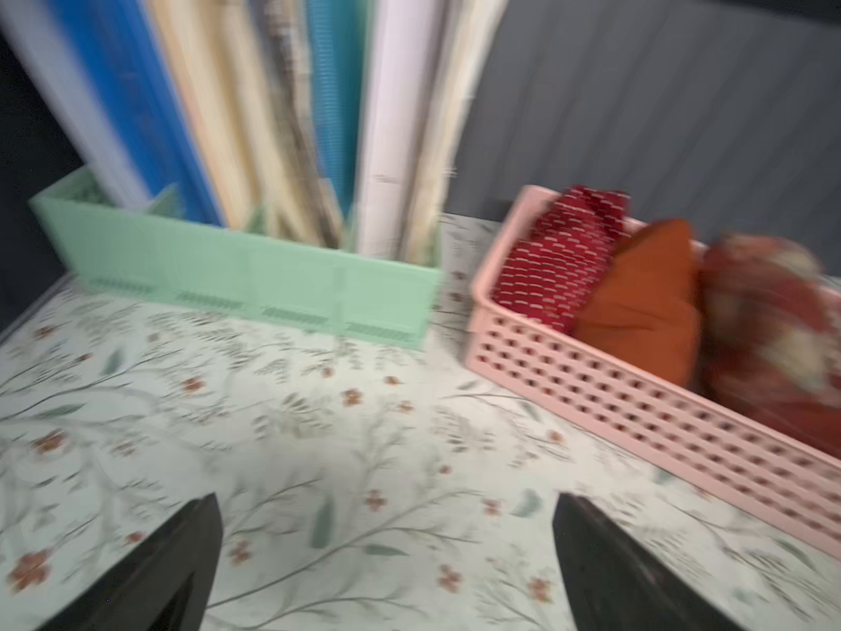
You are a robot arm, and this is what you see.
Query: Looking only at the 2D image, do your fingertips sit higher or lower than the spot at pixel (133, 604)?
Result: Higher.
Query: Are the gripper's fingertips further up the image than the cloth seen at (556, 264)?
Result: No.
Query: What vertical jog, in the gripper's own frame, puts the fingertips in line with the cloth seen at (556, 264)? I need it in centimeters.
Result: Down 2.3 centimeters.
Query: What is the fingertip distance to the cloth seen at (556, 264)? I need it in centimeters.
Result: About 30.7 centimeters.
